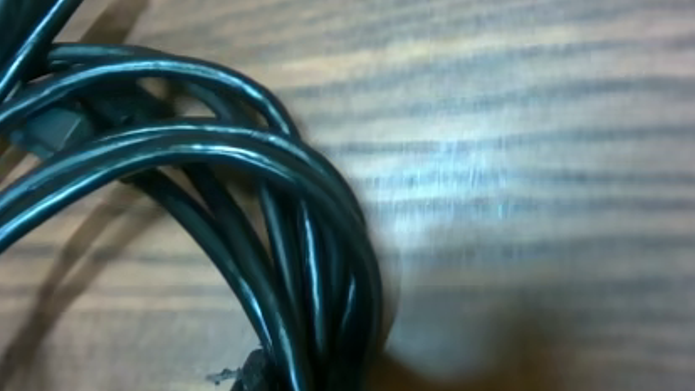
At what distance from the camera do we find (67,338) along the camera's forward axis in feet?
0.39

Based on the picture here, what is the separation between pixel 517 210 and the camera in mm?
107

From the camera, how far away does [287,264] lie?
10.4 centimetres

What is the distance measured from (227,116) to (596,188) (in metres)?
0.07

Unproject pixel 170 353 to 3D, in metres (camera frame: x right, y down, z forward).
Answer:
(-0.038, 0.033, 0.114)

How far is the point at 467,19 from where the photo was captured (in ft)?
0.38

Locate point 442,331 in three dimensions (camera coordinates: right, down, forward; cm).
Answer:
(1.8, 2.6, 10.5)

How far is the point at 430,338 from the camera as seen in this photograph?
106 mm

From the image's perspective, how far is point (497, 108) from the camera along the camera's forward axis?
4.35 inches

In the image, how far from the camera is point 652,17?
108 mm

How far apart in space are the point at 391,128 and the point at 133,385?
0.254 feet

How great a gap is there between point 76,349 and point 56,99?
55 millimetres

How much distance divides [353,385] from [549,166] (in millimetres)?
57

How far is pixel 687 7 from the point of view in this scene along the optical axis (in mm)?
107

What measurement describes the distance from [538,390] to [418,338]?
0.075 ft

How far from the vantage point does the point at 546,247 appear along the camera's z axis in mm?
105

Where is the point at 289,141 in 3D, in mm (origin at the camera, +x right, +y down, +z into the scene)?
(-11, -10, 100)

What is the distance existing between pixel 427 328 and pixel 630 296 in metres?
0.04
